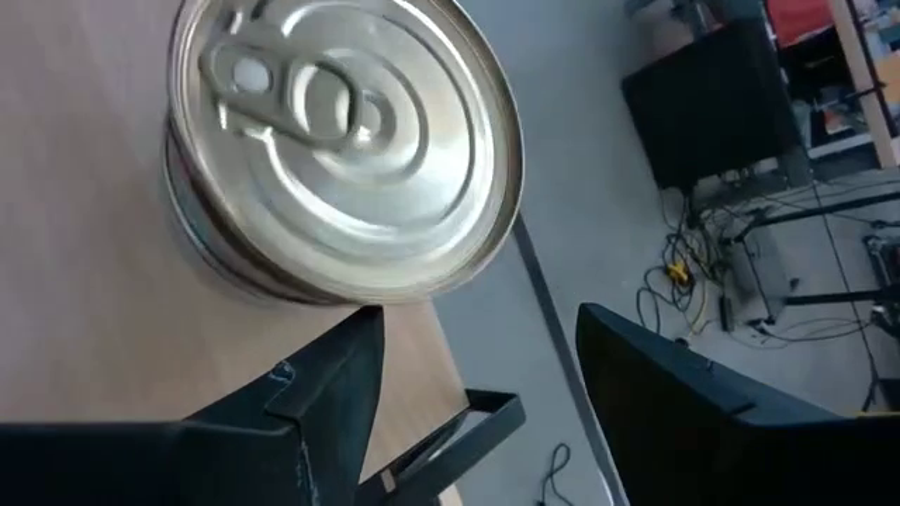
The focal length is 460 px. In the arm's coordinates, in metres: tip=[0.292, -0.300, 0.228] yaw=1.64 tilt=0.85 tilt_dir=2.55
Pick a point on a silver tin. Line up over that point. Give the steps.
Silver tin: pixel (345, 146)
Where the gripper would land: (342, 349)
Offset right in the picture ≈ -0.036 m
Offset up in the picture ≈ 0.042 m
Picture right, in the arm's axes = (cos(yaw), sin(yaw)) = (cos(1.64), sin(1.64)) = (-0.069, 0.998)
Picture up, in the arm's axes = (-sin(yaw), cos(yaw)) = (-0.998, -0.069)
Move = offset right · picture right + offset up · picture up = -0.036 · (-0.069, 0.998) + 0.042 · (-0.998, -0.069) = (-0.039, -0.039) m
New position = tip + move = (0.292, -0.300) + (-0.039, -0.039) = (0.253, -0.339) m
Length of the move = √((-0.039)² + (-0.039)²) = 0.055 m
Already lined up (within 0.02 m)? 0.055 ≥ 0.02, so no
